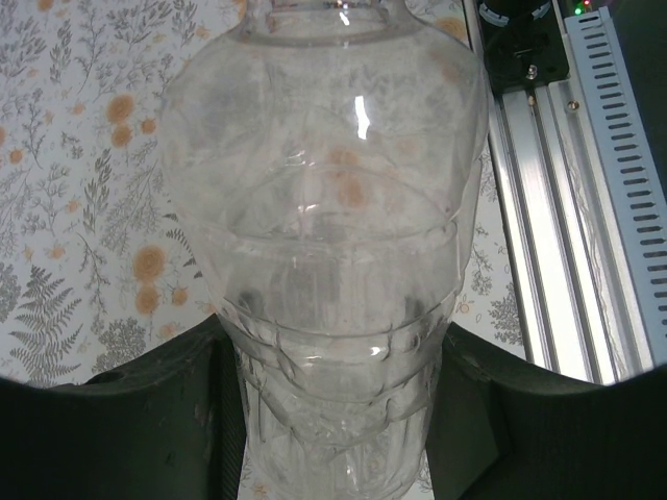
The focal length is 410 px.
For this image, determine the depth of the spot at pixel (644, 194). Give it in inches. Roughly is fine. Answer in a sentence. The spot at pixel (644, 194) appears at a camera distance of 14 inches.
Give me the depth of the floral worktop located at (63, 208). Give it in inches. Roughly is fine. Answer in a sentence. In camera coordinates, the floral worktop located at (63, 208) has a depth of 20 inches.
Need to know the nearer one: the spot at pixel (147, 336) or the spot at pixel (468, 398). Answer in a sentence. When the spot at pixel (147, 336) and the spot at pixel (468, 398) are compared by distance to the camera, the closer is the spot at pixel (468, 398).
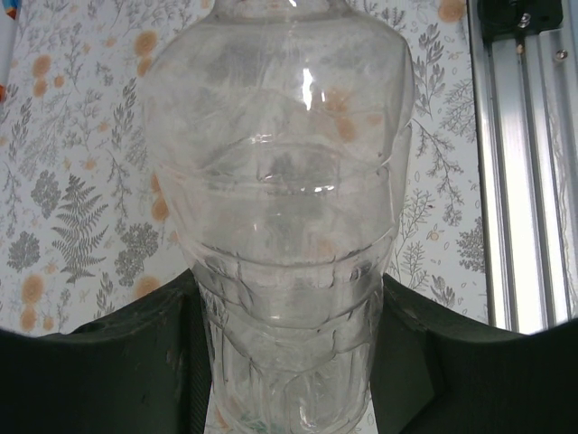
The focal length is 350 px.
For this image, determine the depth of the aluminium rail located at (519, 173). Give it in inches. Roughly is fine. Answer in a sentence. The aluminium rail located at (519, 173) appears at a camera distance of 13 inches.
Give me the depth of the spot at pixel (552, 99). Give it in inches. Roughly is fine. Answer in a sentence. In camera coordinates, the spot at pixel (552, 99) has a depth of 14 inches.
